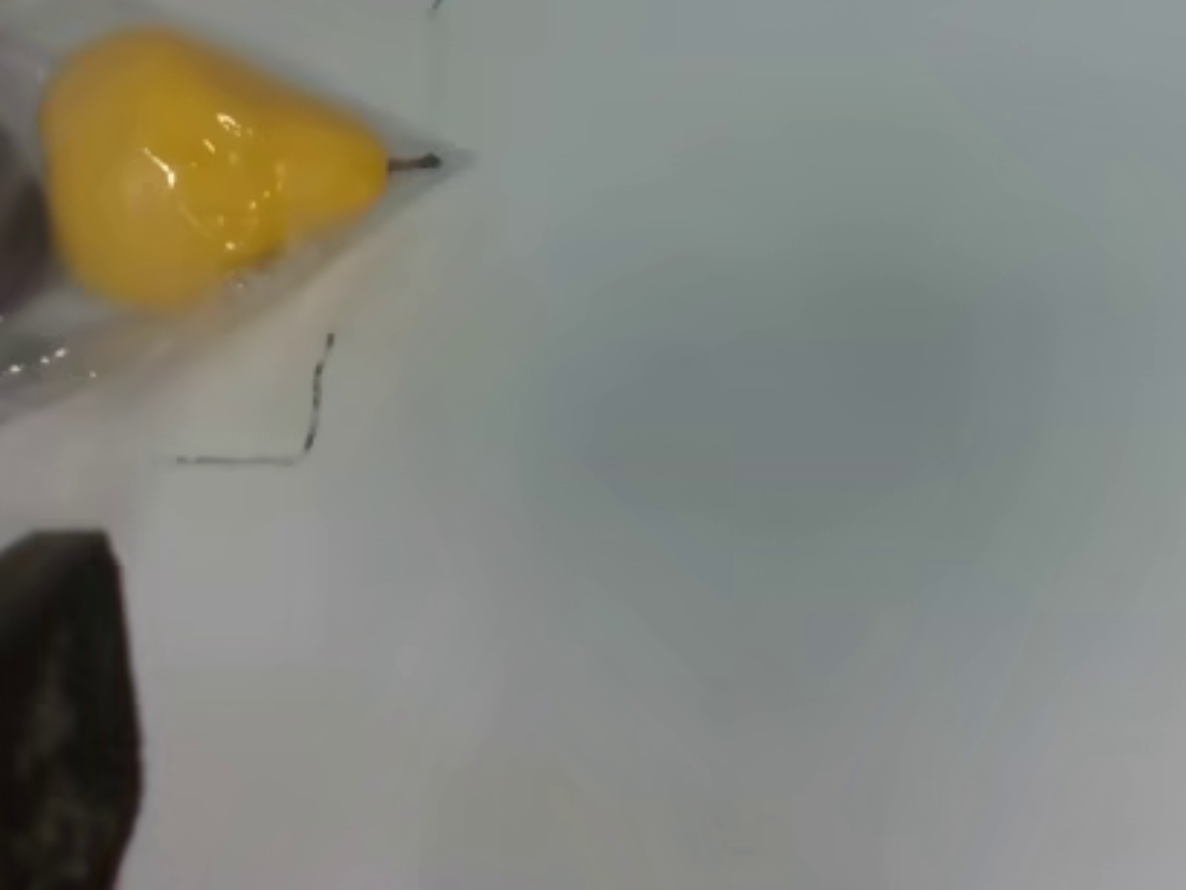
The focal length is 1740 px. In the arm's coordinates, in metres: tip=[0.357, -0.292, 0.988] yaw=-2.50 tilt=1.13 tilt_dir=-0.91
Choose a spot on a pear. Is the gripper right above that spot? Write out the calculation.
Pear: at (187, 166)
Where the gripper would land: below the picture
Gap right in the picture: about -0.161 m
Gap up in the picture: about 0.270 m
Picture right, in the arm's axes = (cos(yaw), sin(yaw)) = (cos(-2.50), sin(-2.50)) = (-0.801, -0.598)
Picture up, in the arm's axes = (-sin(yaw), cos(yaw)) = (0.598, -0.801)
Move = gap right * picture right + gap up * picture up = -0.161 * (-0.801, -0.598) + 0.270 * (0.598, -0.801) = (0.290, -0.120) m
New position = tip + move = (0.357, -0.292) + (0.290, -0.120) = (0.647, -0.412) m
Distance to move = sqrt(0.290^2 + (-0.120)^2) = 0.314 m
Lined up (within 0.02 m)? 0.314 >= 0.02, so no
